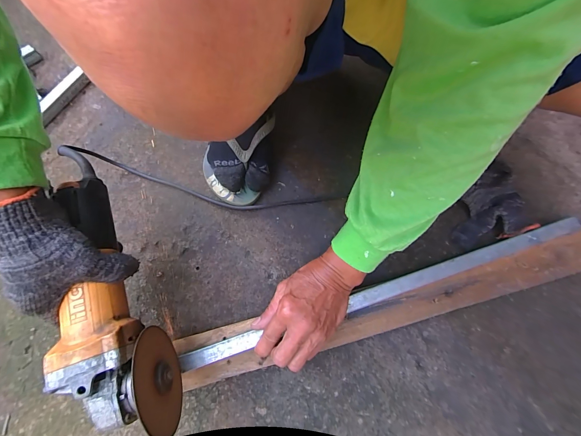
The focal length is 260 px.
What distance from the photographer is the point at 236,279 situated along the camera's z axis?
386 millimetres

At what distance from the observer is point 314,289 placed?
0.991 feet

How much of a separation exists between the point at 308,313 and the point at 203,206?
0.246 m

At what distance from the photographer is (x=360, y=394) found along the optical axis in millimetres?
336

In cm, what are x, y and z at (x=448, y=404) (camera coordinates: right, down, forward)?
(20.2, 23.8, 33.1)

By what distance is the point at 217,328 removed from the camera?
13.69 inches

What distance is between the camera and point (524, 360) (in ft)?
1.138

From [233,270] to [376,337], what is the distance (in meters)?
0.224

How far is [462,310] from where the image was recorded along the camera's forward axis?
0.367 m

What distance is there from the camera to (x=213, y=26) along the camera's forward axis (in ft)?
0.253

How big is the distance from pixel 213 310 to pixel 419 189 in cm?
30.6

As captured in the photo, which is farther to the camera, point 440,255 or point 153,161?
point 153,161

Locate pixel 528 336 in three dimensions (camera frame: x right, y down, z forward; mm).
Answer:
(329, 165, 357)

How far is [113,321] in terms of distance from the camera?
0.263 m

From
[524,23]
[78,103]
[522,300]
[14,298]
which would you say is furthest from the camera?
[78,103]

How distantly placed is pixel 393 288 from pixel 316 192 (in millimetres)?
188

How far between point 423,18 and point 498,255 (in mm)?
326

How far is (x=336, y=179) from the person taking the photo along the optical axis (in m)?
0.446

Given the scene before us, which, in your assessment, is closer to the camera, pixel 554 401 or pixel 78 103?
pixel 554 401

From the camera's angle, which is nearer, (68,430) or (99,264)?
(99,264)

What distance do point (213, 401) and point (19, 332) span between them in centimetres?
28.5

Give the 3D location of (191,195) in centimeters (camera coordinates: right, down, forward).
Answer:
(-16.2, -3.6, 43.0)

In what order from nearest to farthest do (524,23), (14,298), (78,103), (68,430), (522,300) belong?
(524,23)
(14,298)
(68,430)
(522,300)
(78,103)
